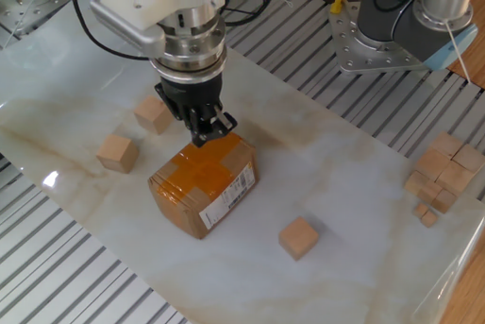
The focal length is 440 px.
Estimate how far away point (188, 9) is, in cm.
42.7
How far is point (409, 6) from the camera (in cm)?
88.7
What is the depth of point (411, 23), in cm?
87.8
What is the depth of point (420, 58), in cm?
91.1
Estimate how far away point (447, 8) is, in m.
0.79
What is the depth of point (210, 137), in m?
0.60
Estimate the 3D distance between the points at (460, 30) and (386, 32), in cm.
16.5
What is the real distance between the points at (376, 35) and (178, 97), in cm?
60.1
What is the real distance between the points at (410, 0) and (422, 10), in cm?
6.8
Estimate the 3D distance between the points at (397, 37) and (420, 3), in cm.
9.7
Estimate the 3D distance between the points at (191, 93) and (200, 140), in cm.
13.3
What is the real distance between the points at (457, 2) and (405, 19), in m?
0.13
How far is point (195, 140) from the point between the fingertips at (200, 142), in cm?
2.0
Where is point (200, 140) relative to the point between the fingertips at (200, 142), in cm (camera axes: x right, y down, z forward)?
0.4, -0.1, -2.0
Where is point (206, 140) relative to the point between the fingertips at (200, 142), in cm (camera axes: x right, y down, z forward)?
1.3, -0.1, -2.1
